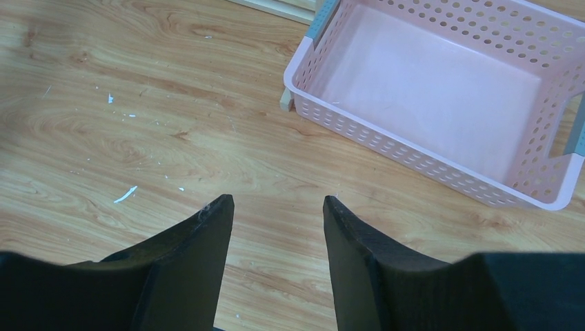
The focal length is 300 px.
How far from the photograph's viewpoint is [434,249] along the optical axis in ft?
1.13

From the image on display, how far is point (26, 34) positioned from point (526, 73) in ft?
2.30

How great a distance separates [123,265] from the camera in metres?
0.06

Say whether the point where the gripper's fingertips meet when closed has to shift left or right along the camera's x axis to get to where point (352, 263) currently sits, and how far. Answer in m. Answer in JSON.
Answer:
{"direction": "right", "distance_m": 0.023}

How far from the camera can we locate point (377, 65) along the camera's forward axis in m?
0.40

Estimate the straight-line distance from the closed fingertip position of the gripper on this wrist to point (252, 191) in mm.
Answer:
222

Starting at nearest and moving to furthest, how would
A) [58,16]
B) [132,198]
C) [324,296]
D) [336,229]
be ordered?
[336,229] < [324,296] < [132,198] < [58,16]

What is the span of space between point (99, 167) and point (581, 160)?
1.744 ft

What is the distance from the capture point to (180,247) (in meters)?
0.08

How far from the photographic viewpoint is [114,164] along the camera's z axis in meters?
0.38

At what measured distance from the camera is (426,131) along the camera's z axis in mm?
373

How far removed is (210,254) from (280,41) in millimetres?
369

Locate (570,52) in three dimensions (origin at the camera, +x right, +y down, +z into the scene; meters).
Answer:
(0.322, -0.128, 0.337)

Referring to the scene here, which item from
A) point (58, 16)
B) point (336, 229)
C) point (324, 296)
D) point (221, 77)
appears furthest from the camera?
point (58, 16)

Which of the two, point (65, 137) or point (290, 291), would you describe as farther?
point (65, 137)

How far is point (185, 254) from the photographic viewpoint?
8.0cm

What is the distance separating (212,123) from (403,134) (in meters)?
0.24

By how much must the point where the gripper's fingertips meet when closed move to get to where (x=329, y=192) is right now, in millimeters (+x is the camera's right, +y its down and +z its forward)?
(54, 16, 214)

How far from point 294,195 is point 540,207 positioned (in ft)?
0.80

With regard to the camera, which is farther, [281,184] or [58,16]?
[58,16]

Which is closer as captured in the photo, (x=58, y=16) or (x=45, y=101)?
(x=45, y=101)

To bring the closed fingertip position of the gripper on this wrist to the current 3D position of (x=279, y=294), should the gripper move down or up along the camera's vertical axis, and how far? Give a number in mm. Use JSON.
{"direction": "down", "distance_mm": 131}

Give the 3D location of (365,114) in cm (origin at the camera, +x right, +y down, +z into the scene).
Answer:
(9.7, -6.3, 38.1)

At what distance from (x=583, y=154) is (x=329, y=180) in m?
0.25

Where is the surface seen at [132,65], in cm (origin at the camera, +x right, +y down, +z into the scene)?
(-22.0, -13.8, 41.2)

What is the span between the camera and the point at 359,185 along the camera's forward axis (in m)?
0.36

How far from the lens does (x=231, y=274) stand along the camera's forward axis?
0.34 meters
